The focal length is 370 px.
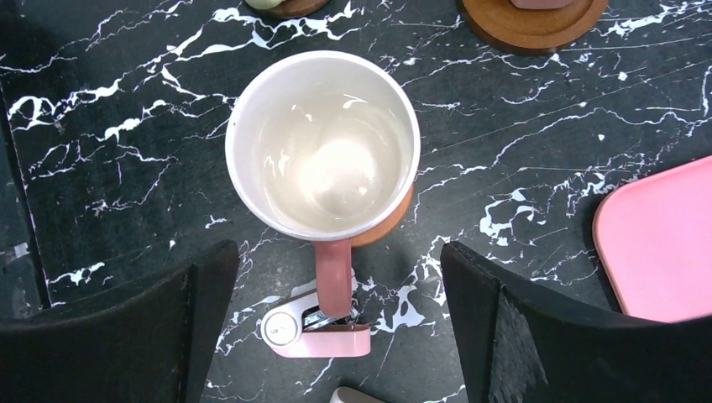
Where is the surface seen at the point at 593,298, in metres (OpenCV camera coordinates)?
(0.160, 0.063, 0.244)

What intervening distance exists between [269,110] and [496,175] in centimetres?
16.8

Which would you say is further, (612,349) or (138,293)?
(138,293)

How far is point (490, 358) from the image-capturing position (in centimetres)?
9.7

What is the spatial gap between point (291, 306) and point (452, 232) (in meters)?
0.12

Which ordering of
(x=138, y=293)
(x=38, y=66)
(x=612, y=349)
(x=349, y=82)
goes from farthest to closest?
(x=38, y=66) > (x=349, y=82) > (x=138, y=293) > (x=612, y=349)

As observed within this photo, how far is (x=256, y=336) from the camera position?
0.25 metres

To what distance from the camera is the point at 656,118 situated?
0.840 ft

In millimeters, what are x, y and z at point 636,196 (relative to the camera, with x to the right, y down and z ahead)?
(187, -6, 242)

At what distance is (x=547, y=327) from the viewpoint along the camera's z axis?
6.9cm

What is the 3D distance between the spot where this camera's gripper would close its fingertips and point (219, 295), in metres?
0.05

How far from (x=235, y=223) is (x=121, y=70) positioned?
0.15m

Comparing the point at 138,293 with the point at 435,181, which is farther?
the point at 435,181

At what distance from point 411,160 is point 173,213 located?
7.71 inches

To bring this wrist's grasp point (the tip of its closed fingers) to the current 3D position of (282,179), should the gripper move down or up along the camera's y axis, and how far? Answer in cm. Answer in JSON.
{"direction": "up", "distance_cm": 3.0}

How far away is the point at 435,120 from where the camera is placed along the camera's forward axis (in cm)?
26.3

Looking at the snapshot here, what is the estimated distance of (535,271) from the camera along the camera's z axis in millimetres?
248

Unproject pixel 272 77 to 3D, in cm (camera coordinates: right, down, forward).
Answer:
(-3.6, -5.5, 15.6)

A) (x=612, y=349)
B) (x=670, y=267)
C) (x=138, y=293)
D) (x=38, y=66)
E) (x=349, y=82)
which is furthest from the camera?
(x=38, y=66)

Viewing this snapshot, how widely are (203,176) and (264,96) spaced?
132 mm

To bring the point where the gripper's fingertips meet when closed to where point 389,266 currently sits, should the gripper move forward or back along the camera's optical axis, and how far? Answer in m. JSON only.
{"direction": "forward", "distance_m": 0.103}

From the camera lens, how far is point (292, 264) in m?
0.26

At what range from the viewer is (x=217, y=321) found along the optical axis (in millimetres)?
126

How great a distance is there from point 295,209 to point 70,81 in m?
0.24

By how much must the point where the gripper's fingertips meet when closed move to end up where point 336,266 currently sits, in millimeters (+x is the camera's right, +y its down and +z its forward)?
(-1, 9, 8)

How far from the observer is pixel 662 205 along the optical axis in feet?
0.80

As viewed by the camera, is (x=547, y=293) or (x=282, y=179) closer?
(x=547, y=293)
